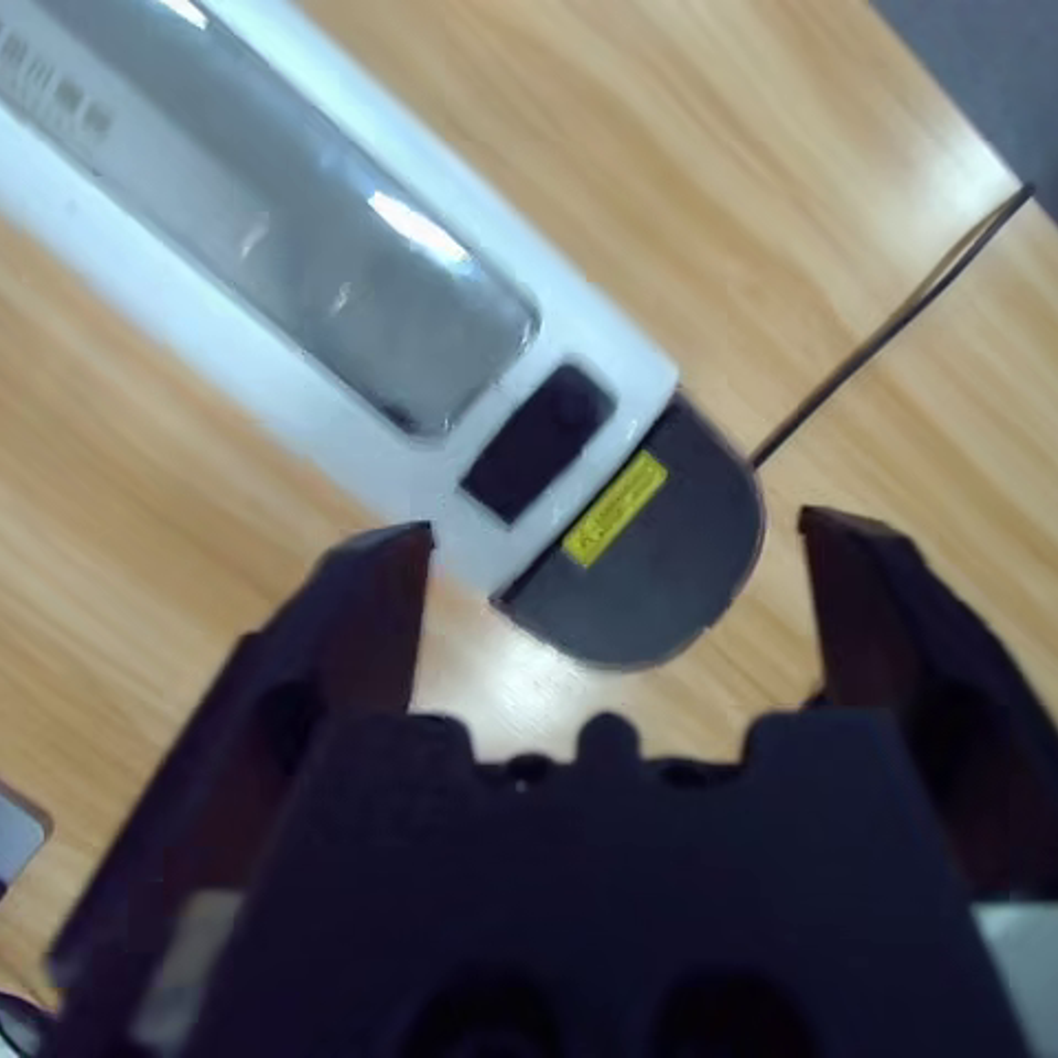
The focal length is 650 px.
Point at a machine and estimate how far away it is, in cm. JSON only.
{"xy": [278, 289], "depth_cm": 16.6}
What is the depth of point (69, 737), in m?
0.36
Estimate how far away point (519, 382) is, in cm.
17.5
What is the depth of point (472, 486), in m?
0.18
